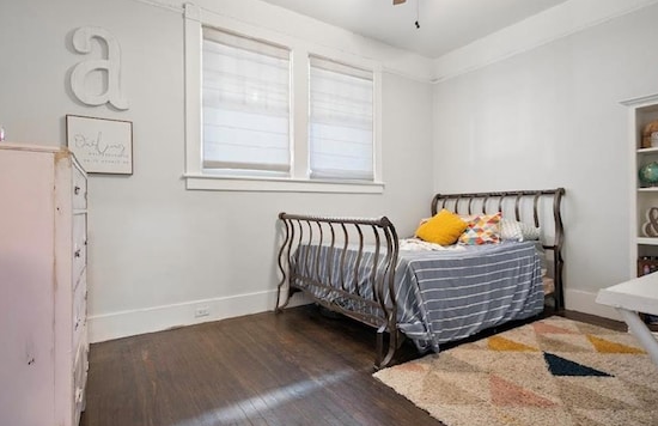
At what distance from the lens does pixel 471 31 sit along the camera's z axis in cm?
335

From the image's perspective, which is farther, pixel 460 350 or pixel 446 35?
pixel 446 35

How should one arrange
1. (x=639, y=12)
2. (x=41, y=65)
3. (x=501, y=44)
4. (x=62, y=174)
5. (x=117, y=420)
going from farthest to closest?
(x=501, y=44) > (x=639, y=12) > (x=41, y=65) > (x=117, y=420) > (x=62, y=174)

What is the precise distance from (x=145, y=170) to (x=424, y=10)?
266 centimetres

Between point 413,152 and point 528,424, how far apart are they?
2.92 meters

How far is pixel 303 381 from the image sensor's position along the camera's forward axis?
171 centimetres

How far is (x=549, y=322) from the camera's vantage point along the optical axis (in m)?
2.56

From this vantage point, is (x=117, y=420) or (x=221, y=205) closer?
(x=117, y=420)

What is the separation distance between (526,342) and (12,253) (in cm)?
255

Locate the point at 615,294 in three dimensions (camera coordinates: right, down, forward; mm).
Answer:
(758, 216, 907)

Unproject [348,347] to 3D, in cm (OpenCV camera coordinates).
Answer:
(12, 84, 212)

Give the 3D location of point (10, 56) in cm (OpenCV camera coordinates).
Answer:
(-188, -92, 195)

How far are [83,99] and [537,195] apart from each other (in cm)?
363

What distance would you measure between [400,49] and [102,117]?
296cm

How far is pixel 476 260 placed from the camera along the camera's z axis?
2.21m

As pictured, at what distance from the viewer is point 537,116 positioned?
3.11 m

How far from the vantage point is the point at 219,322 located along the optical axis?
101 inches

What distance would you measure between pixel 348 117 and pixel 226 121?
48.9 inches

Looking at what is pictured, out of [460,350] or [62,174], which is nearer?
[62,174]

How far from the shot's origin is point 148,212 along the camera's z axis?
2367 mm

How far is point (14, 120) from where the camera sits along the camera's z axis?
196cm

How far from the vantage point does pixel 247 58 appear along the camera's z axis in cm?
277

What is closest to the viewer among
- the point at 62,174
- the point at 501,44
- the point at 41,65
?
the point at 62,174
